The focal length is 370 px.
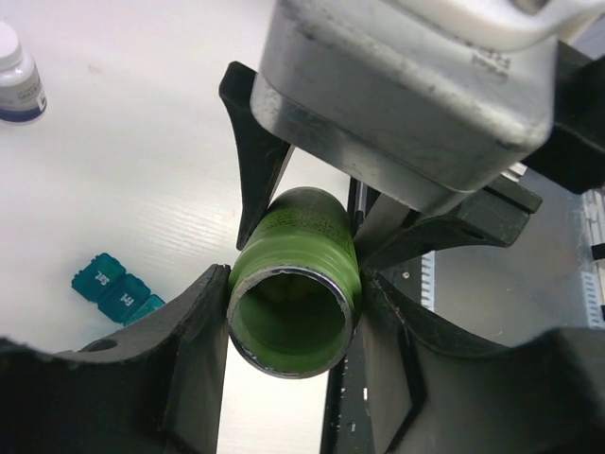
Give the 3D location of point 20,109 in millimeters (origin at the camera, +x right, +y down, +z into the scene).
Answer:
(-259, -110, 336)

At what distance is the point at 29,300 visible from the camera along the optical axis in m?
0.317

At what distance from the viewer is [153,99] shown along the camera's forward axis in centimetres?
42.0

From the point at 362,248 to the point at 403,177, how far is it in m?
0.124

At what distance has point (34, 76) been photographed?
0.323 m

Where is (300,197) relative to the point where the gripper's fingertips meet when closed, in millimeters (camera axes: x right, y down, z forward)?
(2, -33, 29)

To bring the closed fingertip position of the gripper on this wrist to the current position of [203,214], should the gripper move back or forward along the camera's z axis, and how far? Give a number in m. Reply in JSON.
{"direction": "forward", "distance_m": 0.256}

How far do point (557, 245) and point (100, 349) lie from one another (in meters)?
0.763

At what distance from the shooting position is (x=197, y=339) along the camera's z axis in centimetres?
9.5

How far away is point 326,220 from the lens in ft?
0.511

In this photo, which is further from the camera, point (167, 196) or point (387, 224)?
point (167, 196)

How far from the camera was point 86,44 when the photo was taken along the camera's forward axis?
40.6cm

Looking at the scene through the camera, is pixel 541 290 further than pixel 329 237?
Yes

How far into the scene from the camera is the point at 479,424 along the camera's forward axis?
0.181 feet

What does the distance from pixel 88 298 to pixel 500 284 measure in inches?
21.49

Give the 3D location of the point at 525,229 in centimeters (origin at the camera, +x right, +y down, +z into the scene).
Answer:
(37.8, 0.1, 62.8)

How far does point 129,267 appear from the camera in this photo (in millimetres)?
358

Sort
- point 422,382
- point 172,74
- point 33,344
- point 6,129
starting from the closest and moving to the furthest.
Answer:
1. point 422,382
2. point 33,344
3. point 6,129
4. point 172,74

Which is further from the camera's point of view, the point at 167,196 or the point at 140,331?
the point at 167,196

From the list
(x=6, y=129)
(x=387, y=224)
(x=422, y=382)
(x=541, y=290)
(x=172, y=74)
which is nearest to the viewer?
(x=422, y=382)

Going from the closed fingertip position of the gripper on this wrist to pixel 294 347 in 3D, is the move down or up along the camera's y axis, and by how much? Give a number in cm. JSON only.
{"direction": "down", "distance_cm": 2.4}

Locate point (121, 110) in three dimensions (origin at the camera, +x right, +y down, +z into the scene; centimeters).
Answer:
(-19.8, -12.9, 40.1)

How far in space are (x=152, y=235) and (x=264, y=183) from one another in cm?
26.2

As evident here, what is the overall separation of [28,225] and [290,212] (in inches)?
11.85

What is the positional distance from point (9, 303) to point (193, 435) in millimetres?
311

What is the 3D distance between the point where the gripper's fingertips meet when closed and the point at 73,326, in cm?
27.4

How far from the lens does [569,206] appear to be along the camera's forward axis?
706mm
